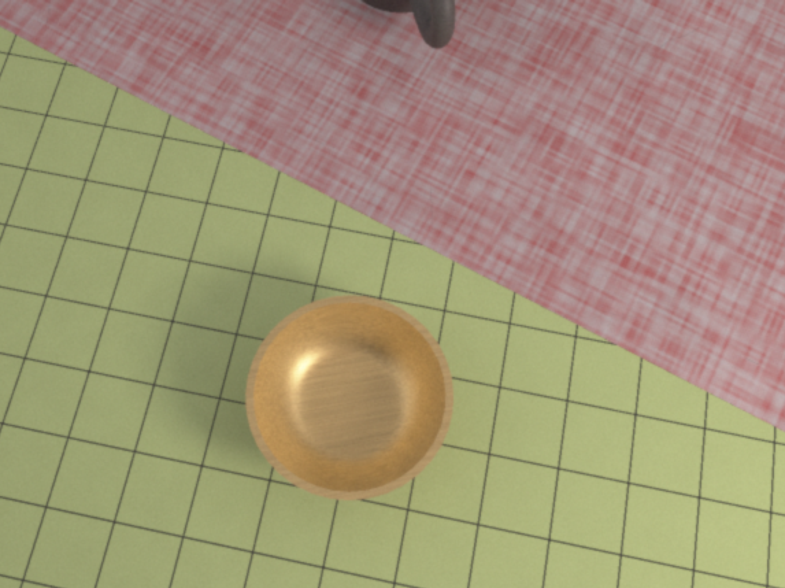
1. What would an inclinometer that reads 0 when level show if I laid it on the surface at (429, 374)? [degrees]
61°
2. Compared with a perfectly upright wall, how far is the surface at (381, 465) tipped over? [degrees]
40°
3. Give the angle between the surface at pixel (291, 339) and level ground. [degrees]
63°
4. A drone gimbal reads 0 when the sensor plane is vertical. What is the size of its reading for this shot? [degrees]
71°
